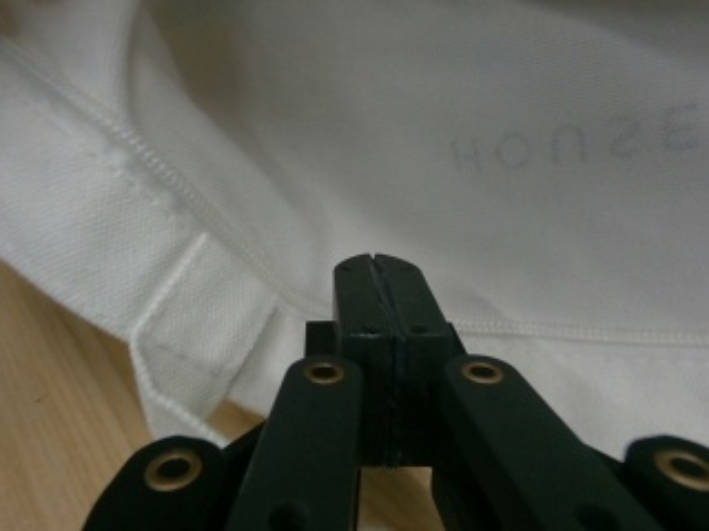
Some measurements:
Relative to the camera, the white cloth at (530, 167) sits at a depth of 0.10 meters.
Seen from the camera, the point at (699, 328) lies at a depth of 0.10 meters.
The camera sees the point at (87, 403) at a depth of 0.12 meters.
